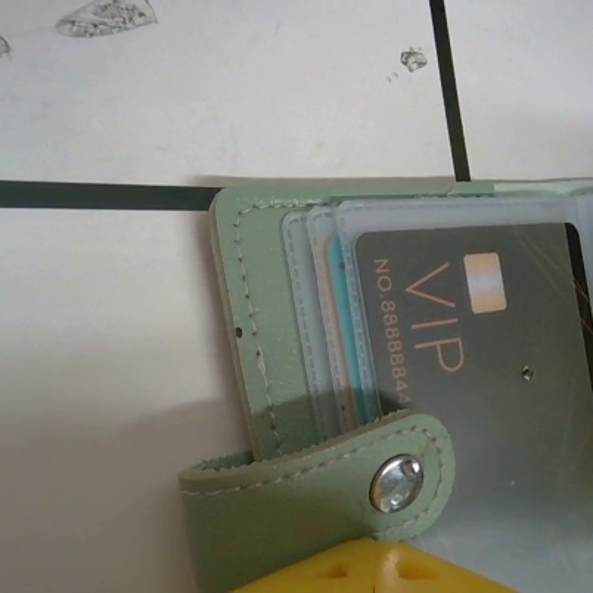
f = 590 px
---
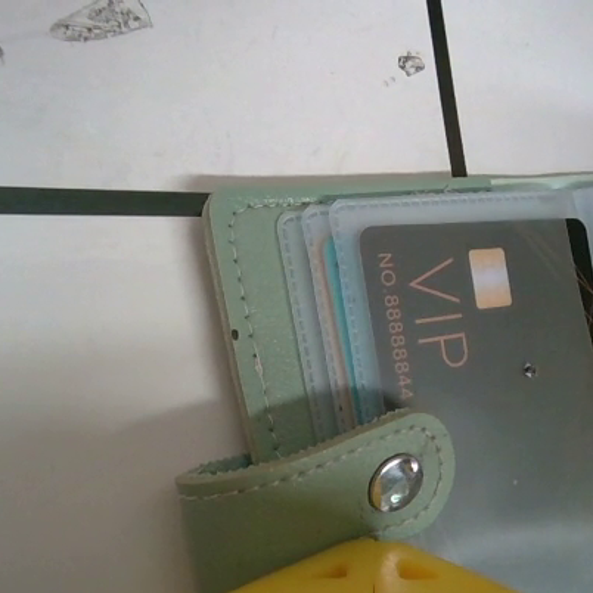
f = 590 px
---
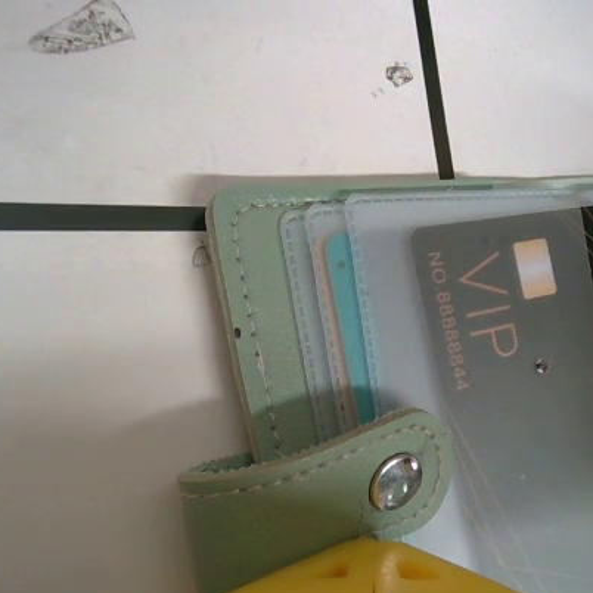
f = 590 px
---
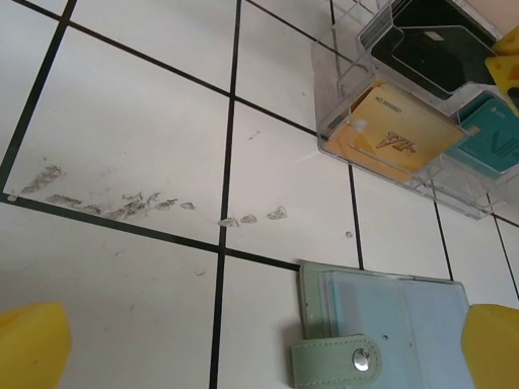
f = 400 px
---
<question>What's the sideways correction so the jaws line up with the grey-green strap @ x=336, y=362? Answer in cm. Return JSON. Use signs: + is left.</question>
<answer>{"left_cm": -3.3}</answer>
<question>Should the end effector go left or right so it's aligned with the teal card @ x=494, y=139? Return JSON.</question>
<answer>{"value": "right"}</answer>
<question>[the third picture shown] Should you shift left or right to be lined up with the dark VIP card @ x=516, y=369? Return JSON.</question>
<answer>{"value": "right"}</answer>
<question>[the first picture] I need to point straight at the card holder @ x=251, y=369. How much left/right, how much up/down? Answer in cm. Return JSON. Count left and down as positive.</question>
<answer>{"left_cm": 1.9, "down_cm": -3.0}</answer>
